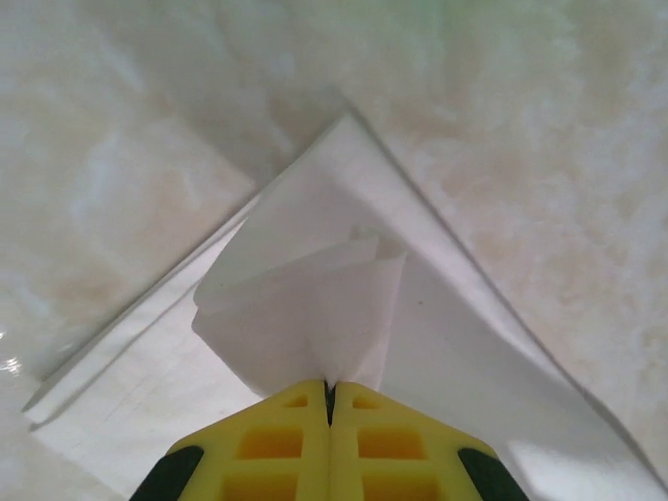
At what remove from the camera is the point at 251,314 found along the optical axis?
0.158m

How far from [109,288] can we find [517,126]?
0.718 ft

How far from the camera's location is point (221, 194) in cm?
18.1

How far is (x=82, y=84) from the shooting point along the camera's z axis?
0.159m

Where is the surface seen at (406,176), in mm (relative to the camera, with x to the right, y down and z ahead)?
(40, -39, 207)

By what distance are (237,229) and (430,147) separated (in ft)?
0.345

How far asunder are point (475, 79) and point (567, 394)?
0.675 ft

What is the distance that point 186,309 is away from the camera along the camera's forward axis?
18.3 centimetres

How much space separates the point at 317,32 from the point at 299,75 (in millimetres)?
21

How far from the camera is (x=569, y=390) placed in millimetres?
266

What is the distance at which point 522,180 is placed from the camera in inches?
9.01

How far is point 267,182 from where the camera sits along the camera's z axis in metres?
0.186

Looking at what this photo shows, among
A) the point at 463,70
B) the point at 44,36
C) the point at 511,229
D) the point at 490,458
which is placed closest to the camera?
the point at 490,458

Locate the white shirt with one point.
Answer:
[313, 313]

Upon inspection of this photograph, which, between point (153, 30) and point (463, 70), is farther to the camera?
point (463, 70)

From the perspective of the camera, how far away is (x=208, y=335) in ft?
0.568

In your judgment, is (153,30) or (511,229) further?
(511,229)

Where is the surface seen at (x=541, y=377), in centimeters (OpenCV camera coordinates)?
(13.4, 7.7, 25.6)
